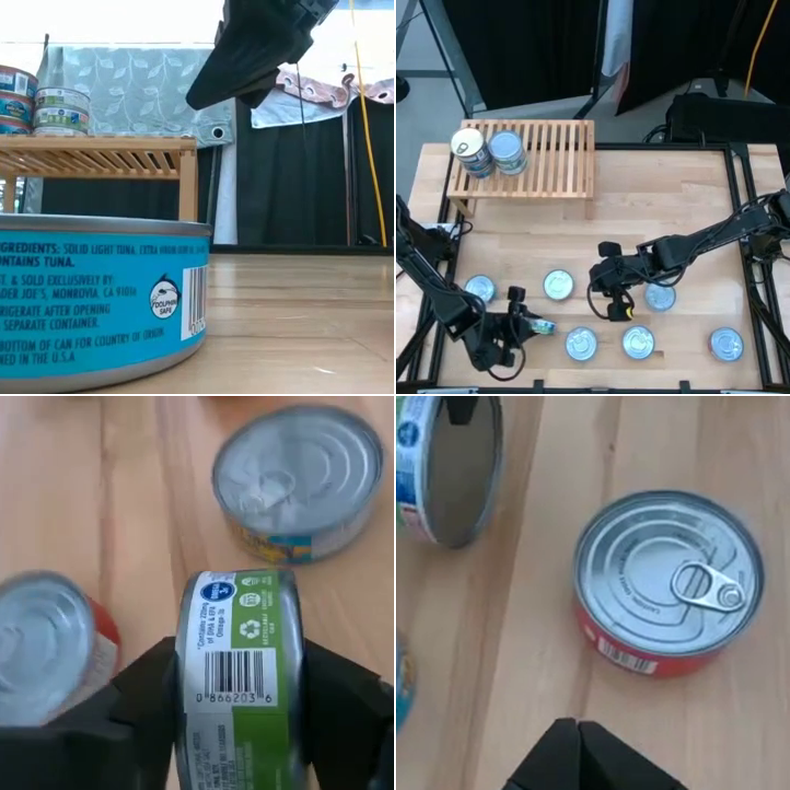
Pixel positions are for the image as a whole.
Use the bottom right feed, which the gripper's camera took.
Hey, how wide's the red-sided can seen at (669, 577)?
8.5 cm
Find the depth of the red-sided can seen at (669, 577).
22.3 cm
